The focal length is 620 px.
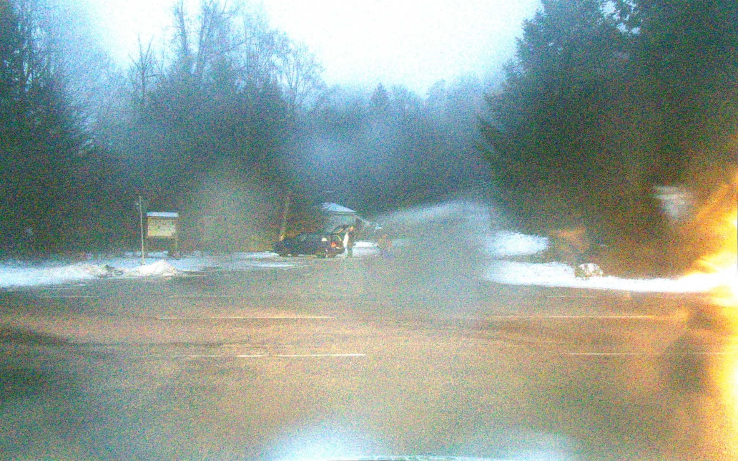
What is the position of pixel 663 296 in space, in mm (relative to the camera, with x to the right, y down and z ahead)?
(7161, 1656, 15397)

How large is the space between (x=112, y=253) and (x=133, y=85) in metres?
8.26

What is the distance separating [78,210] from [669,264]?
77.3 feet

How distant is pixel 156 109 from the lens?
31.8 m

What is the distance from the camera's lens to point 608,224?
3585 centimetres

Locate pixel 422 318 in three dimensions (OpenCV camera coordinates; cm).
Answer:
(82, 152, 1079)

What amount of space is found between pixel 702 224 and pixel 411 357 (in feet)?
104

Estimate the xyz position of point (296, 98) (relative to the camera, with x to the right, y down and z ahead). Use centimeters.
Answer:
(-524, -817, 4152)

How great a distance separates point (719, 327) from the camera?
1025 centimetres

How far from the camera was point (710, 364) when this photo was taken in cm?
736

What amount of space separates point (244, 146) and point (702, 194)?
25566 mm

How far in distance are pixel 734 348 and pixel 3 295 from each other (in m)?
15.0

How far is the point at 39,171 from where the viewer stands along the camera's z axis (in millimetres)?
24239

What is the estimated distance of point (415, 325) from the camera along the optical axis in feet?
33.5

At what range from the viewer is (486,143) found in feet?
125

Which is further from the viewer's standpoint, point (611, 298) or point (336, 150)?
point (336, 150)

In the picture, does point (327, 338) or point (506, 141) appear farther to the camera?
point (506, 141)

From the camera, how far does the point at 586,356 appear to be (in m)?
7.73

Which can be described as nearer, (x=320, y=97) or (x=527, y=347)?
(x=527, y=347)

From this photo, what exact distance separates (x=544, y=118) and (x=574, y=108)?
7.76ft

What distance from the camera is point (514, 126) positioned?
3761cm

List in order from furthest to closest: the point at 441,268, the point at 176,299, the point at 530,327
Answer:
the point at 441,268 > the point at 176,299 > the point at 530,327

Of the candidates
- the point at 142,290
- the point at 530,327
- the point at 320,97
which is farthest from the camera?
the point at 320,97
